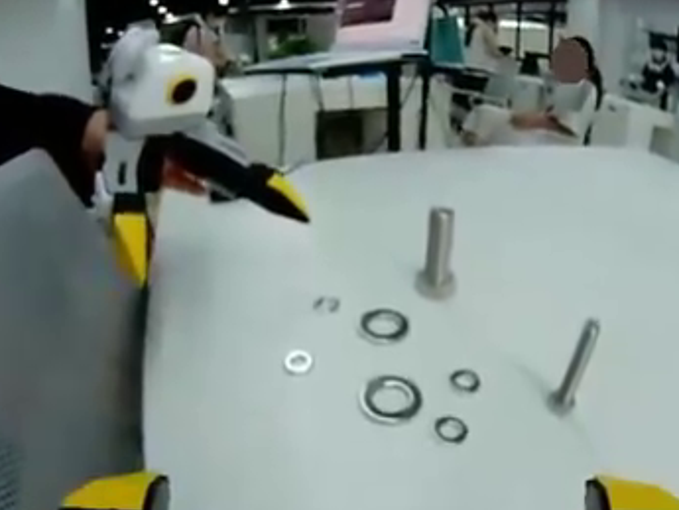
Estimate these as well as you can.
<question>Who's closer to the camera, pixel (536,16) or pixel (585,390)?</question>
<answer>pixel (585,390)</answer>
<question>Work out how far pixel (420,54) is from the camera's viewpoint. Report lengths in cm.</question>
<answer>73.4 cm</answer>
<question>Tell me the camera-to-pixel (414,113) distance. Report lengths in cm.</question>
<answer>213.2 cm</answer>
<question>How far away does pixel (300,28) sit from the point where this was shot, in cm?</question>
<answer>454.5 cm</answer>
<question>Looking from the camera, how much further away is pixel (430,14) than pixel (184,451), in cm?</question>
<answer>50.9 cm</answer>
